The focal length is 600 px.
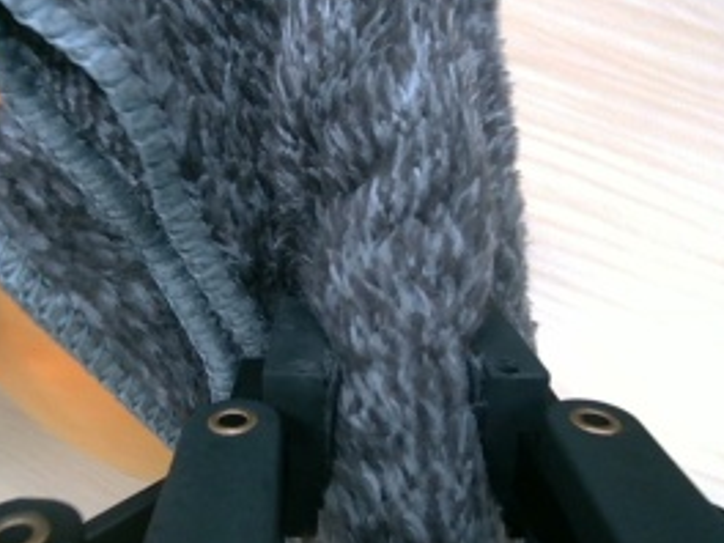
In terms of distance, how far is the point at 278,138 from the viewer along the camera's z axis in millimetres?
91

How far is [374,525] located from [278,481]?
1.7 centimetres

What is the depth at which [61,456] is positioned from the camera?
17.3 cm

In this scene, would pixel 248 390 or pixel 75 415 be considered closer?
pixel 248 390

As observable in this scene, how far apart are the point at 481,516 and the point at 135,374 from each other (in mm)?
61

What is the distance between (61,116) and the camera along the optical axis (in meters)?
0.086

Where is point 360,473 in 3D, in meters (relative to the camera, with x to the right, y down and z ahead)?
(0.000, 0.025, 0.074)

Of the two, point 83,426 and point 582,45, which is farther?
point 582,45

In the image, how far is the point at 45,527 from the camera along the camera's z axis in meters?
0.056

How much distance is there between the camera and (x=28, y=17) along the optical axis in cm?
7.7

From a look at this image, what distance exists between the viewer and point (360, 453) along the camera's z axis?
0.074 meters

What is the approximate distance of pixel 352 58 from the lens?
8.6cm

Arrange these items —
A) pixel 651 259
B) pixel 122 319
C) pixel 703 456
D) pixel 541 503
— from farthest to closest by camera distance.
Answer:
pixel 651 259 → pixel 703 456 → pixel 122 319 → pixel 541 503

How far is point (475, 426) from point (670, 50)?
0.277 metres

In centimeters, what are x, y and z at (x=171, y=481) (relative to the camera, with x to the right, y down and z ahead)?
(-1.9, 2.1, 5.9)

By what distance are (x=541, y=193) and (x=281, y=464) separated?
7.84 inches

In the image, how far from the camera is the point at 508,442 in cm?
7.7
